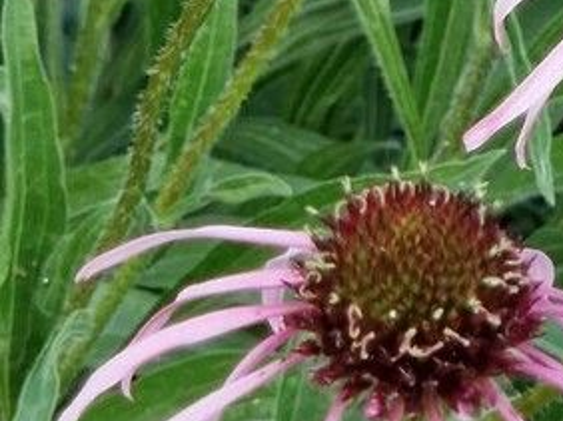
The physical width of the flower center disc at (416, 296) comes out to twenty-eight millimetres.
As the crow flies, the pink coneflower at (406, 362) to the hairy green stem at (274, 16) is seventy-four millimetres.
The flower center disc at (416, 296) lies at roughly three hundred sixty-one millimetres from the camera.
Of the hairy green stem at (274, 16) and the pink coneflower at (406, 362), the shallower in depth is the pink coneflower.
